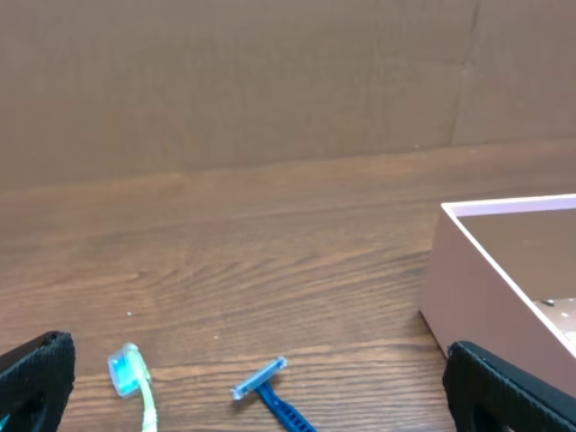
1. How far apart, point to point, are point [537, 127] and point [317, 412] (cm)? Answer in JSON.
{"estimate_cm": 62.6}
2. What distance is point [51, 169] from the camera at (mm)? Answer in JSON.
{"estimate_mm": 562}
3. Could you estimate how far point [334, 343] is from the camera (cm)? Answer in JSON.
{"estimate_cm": 30.8}
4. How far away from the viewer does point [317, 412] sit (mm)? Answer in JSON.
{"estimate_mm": 259}
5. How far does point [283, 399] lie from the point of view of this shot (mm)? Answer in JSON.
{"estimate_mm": 267}
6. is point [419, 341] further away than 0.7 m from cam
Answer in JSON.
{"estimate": false}
